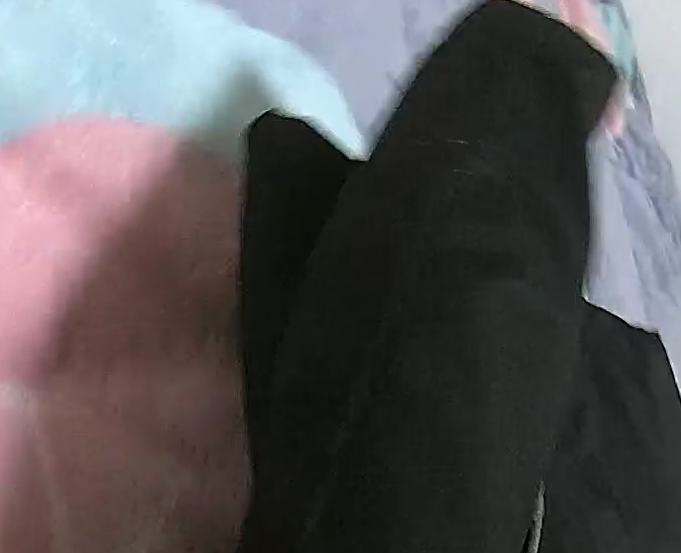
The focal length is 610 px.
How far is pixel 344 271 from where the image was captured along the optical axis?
0.115 meters

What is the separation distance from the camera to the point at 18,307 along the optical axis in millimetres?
117

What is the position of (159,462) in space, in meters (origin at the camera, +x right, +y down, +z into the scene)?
(-0.042, 0.040, 0.130)

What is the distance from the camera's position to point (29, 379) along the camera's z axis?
0.113 metres

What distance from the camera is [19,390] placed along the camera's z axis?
0.111 m

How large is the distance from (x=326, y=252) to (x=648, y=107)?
3.183 feet

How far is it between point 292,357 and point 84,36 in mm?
111

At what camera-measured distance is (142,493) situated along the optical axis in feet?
0.404

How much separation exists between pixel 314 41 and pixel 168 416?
16.5cm

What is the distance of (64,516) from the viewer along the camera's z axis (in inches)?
4.26

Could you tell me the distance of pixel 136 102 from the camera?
0.518 feet

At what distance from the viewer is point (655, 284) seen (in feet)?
2.476

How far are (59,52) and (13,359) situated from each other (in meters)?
0.081

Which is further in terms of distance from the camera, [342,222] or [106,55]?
[106,55]

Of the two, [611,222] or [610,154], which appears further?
[610,154]

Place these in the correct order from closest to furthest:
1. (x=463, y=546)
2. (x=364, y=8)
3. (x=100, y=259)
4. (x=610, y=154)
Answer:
(x=463, y=546) → (x=100, y=259) → (x=364, y=8) → (x=610, y=154)

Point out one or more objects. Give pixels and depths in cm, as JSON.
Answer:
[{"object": "black garment", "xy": [433, 356], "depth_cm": 10.0}]

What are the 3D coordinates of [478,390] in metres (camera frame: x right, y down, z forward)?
(0.023, 0.019, 0.100)
